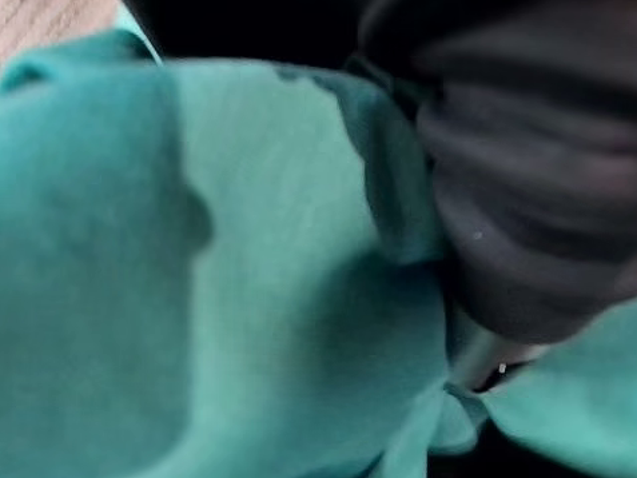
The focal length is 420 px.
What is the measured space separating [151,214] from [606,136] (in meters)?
0.06

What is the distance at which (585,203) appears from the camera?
0.05m

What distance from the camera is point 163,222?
64 millimetres

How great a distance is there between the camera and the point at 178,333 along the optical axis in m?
0.07

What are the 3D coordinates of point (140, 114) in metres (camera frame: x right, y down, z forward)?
(-0.023, -0.016, 0.060)

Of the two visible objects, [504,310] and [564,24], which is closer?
[564,24]

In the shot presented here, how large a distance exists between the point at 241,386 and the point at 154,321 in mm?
17

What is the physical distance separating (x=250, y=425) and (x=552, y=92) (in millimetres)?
64

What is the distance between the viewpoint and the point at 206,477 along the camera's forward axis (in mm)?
68

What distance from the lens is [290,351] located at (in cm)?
6.7

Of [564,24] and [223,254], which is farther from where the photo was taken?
[223,254]

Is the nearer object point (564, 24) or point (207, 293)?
point (564, 24)

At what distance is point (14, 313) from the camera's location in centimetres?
5.9

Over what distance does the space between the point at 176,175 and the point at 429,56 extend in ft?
0.12

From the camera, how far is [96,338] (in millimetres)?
63

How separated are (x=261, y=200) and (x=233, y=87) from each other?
0.052ft

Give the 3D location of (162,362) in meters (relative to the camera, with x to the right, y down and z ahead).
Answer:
(-0.024, 0.019, 0.066)

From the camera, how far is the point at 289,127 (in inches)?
2.51

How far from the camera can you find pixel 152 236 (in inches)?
2.50

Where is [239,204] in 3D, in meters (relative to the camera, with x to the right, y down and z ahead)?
(-0.012, -0.005, 0.065)

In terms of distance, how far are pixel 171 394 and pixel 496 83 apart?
2.49 inches
